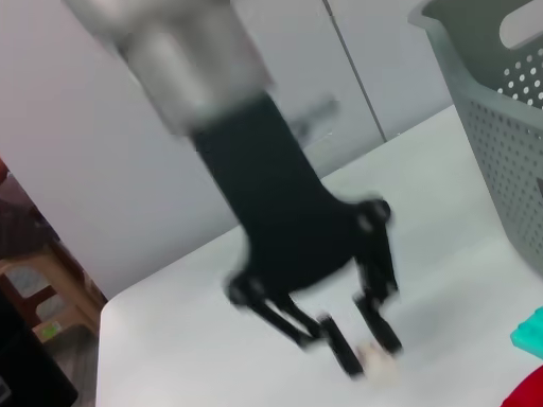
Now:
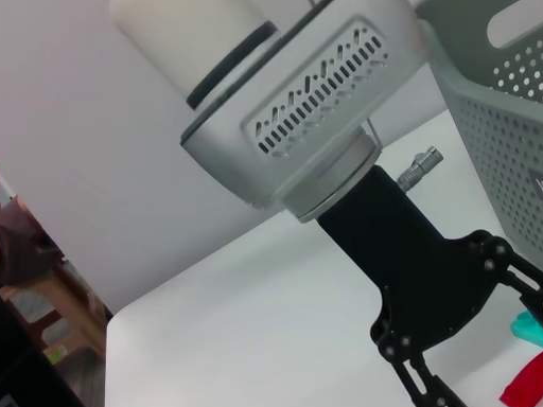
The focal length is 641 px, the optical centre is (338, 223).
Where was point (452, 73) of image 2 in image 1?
[462, 76]
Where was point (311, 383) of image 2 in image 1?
[305, 383]
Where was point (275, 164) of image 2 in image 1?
moved
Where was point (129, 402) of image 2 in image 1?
[121, 392]
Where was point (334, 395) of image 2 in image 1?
[328, 397]
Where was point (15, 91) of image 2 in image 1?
[14, 71]
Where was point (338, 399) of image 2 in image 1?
[332, 401]
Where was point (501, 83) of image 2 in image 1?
[511, 84]
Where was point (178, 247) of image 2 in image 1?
[175, 234]
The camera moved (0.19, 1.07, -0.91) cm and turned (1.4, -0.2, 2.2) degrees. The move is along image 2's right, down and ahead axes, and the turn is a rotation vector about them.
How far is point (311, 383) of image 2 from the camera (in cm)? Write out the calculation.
In image 1: (305, 383)
Lens distortion: small
With the camera's turn undone = (305, 383) rotated by (-1.4, 0.2, -2.2) degrees = (314, 401)
Disparity in y = 401 - 383 = 18 px
Pixels from centre = 401 - 223 = 178 px
Depth = (focal length * move down - pixels from centre * move ahead) / disparity = (641 * 1.07 - 178 * (-0.91)) / 18 = (685.87 - (-161.98)) / 18 = 847.85 / 18 = 47.1 cm
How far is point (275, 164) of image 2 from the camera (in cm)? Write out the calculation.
In image 1: it moved, so can't triangulate
Estimated depth: about 26.9 cm
